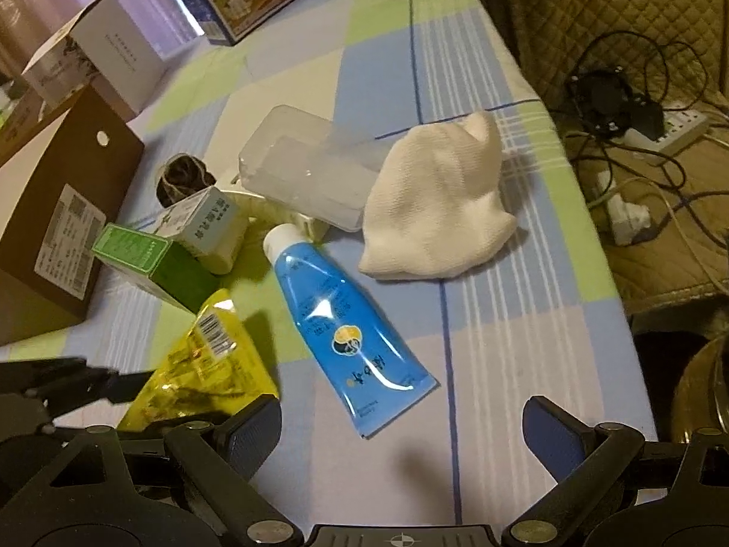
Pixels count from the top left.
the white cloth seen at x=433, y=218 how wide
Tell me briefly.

Best guess: 7.6 cm.

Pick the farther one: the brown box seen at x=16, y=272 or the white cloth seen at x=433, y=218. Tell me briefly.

Looks like the brown box.

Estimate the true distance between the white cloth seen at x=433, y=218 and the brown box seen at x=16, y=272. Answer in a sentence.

It's about 35.3 cm.

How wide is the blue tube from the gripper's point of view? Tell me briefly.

4.3 cm wide.

